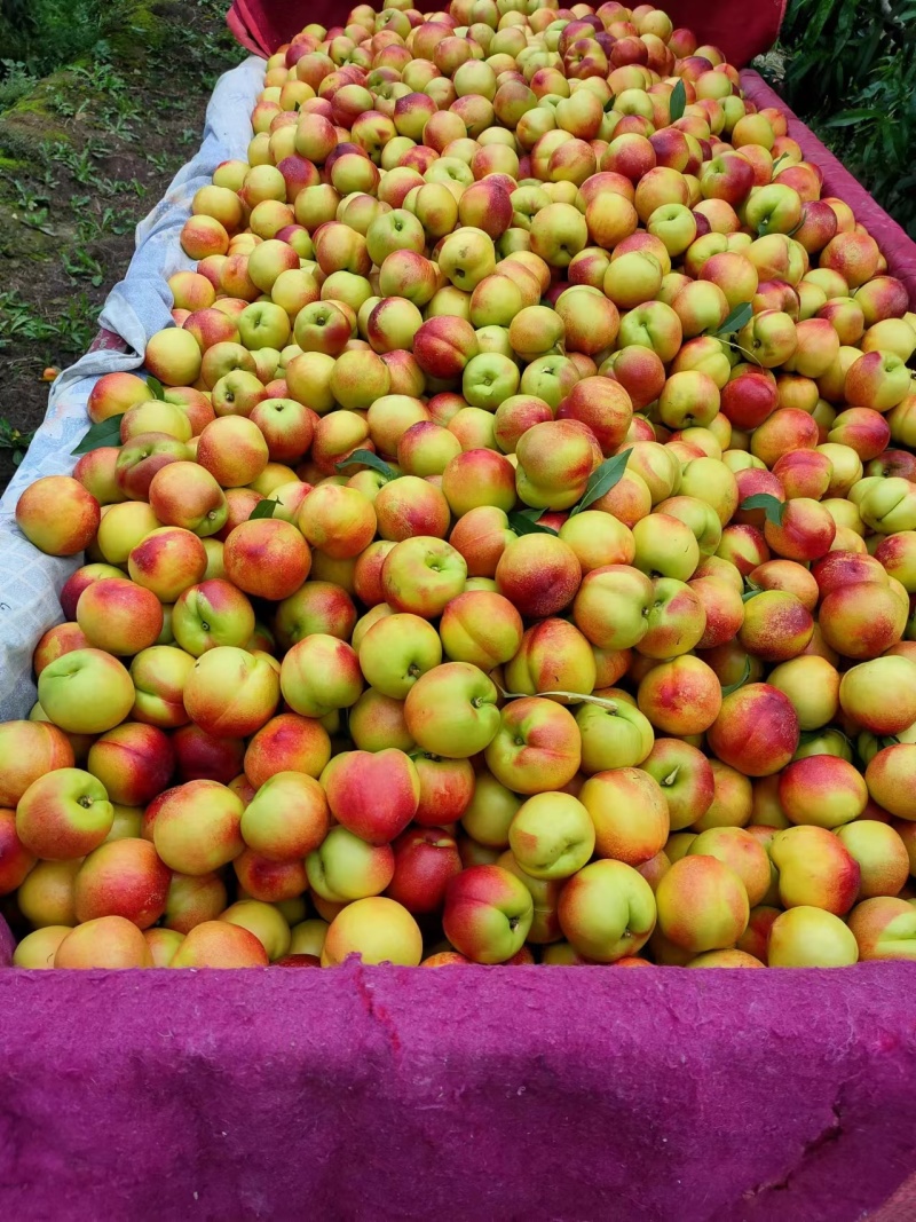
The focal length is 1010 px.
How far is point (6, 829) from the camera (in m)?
0.68
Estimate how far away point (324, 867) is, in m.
0.67
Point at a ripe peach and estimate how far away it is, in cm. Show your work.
Position in the image: (373, 933)
Edges: (326, 936), (419, 932)
Apparent size = √((419 − 326)² + (936 − 932)²) = 93 px
Actual size ≈ 5.8 cm
Depth = focal length × actual size ÷ apparent size = 1010 × 5.8 ÷ 93 = 63.0 cm
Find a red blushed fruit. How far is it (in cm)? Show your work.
Position in the image: (372, 791)
Edges: (328, 765), (412, 818)
Apparent size = √((412 − 328)² + (818 − 765)²) = 99 px
Actual size ≈ 6.4 cm
Depth = focal length × actual size ÷ apparent size = 1010 × 6.4 ÷ 99 = 65.3 cm
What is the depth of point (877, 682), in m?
0.76
